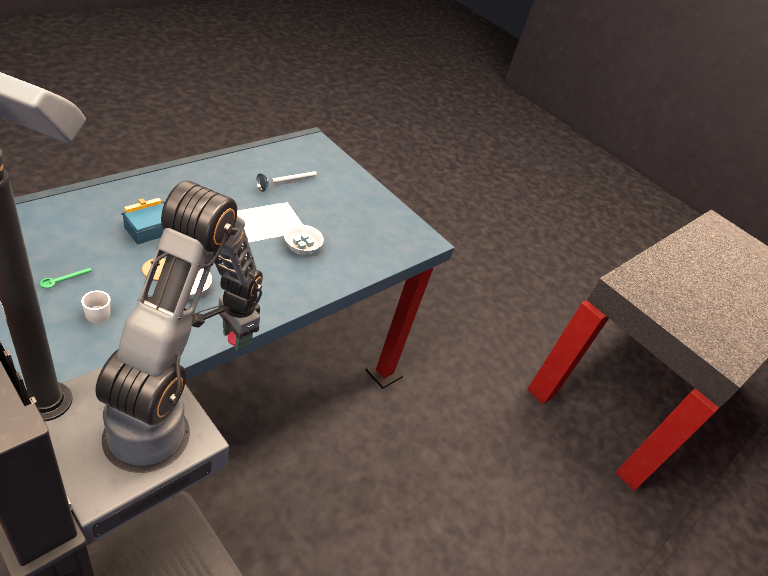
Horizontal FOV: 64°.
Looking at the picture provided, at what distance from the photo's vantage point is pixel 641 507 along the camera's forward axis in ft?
8.229

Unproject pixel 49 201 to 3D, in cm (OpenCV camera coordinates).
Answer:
(-102.5, -26.5, 189.4)

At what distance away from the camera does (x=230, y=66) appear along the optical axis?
14.315 feet

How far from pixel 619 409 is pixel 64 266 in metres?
2.369

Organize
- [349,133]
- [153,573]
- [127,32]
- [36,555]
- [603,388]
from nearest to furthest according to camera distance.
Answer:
1. [36,555]
2. [153,573]
3. [603,388]
4. [349,133]
5. [127,32]

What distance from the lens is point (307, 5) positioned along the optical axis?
5451 mm

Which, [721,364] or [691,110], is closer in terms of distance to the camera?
[721,364]

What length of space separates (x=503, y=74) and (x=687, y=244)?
3.126m

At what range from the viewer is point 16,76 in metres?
3.701

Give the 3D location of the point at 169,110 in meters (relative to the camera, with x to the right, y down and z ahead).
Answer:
(-1.320, -1.092, 3.801)

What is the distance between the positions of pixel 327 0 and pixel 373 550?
4.991 m

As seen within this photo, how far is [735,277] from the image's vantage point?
257.6cm

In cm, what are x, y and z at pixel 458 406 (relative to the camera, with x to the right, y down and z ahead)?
(32.2, 51.2, 266.9)

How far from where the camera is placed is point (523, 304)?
127.48 inches

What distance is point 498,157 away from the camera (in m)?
4.280

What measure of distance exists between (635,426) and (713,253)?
83.9cm

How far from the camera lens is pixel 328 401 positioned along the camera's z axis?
2540 mm

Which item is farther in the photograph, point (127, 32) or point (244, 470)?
point (127, 32)

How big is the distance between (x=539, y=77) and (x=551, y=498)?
140.49 inches

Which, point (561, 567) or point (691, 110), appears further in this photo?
point (691, 110)

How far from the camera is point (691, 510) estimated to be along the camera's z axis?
253.8 centimetres

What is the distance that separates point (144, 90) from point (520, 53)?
289.3cm

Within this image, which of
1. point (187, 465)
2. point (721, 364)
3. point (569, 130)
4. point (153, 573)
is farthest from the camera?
point (569, 130)
